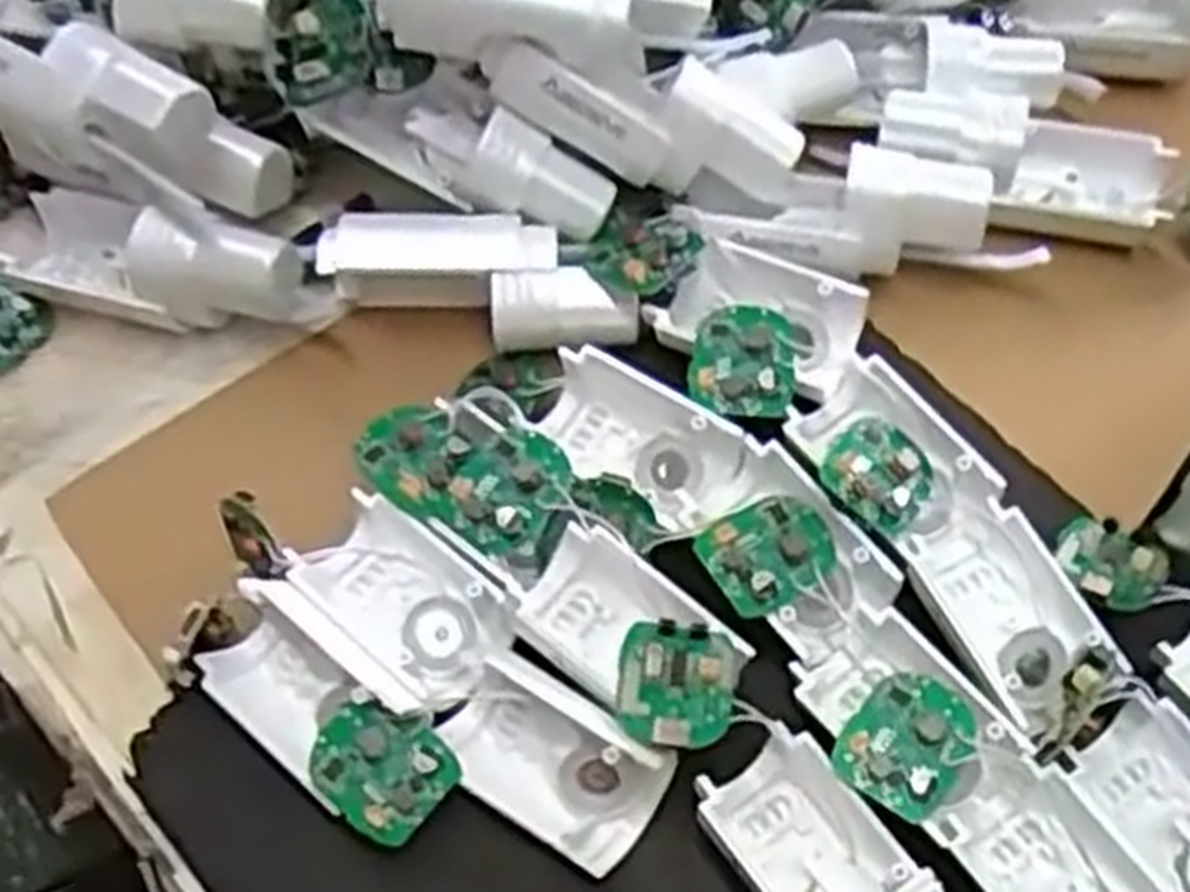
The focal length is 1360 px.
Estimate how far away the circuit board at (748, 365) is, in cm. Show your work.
Endpoints: (741, 303), (742, 424)
Real size ≈ 3.4 cm
Size in the image = sqrt((742 - 741)^2 + (424 - 303)^2) = 121 px
Depth = focal length * real size / size in the image = 1360 * 3.4 / 121 = 38.2 cm
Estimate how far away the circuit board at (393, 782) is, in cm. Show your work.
Endpoints: (323, 718), (434, 815)
Real size ≈ 3.7 cm
Size in the image = sqrt((434 - 323)^2 + (815 - 718)^2) = 147 px
Depth = focal length * real size / size in the image = 1360 * 3.7 / 147 = 34.2 cm
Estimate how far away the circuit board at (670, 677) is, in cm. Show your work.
Endpoints: (611, 708), (743, 708)
Real size ≈ 3.2 cm
Size in the image = 743 - 611 = 132 px
Depth = focal length * real size / size in the image = 1360 * 3.2 / 132 = 33.0 cm
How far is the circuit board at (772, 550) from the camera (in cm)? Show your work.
Endpoints: (712, 584), (827, 520)
Real size ≈ 3.4 cm
Size in the image = sqrt((827 - 712)^2 + (584 - 520)^2) = 132 px
Depth = focal length * real size / size in the image = 1360 * 3.4 / 132 = 35.0 cm
